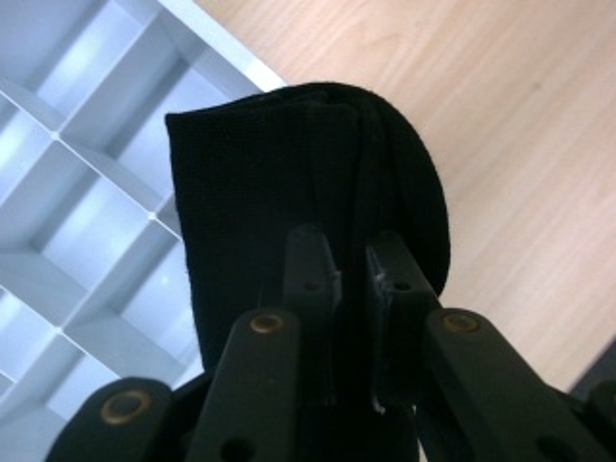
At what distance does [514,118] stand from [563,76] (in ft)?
0.135

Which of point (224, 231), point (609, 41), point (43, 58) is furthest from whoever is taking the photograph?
point (609, 41)

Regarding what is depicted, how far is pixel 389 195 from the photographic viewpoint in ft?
0.387

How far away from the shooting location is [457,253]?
0.269 metres

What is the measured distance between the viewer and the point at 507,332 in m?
0.275

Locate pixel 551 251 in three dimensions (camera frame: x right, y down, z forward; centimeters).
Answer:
(15.9, 1.3, 27.4)

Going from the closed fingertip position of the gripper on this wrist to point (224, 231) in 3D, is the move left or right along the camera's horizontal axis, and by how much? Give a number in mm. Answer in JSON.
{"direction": "left", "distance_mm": 32}

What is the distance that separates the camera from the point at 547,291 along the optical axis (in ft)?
0.904

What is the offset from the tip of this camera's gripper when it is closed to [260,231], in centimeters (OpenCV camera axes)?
(-2.1, -0.7, 0.7)

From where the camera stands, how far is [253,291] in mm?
127

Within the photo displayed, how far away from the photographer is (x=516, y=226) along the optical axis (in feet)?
0.889

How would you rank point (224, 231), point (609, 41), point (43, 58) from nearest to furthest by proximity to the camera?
point (224, 231) < point (43, 58) < point (609, 41)

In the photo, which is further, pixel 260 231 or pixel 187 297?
pixel 187 297

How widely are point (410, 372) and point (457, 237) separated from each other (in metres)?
0.202

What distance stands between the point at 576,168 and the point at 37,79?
1.104 feet

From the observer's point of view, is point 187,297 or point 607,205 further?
point 607,205

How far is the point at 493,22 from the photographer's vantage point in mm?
261

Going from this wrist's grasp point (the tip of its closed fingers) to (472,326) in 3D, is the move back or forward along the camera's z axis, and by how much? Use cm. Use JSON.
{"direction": "back", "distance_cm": 4.3}

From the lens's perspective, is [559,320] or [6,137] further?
[559,320]

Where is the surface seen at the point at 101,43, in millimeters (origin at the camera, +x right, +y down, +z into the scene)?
(-121, -110, 241)

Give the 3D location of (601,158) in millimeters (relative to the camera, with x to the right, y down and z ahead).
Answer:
(190, -47, 272)

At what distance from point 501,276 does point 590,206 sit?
7.4 centimetres

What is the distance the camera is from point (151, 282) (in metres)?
0.252

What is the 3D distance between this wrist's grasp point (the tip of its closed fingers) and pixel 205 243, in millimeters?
39

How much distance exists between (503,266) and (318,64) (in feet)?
0.571

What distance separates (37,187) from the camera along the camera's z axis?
0.690 feet

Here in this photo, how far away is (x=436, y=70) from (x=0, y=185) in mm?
272
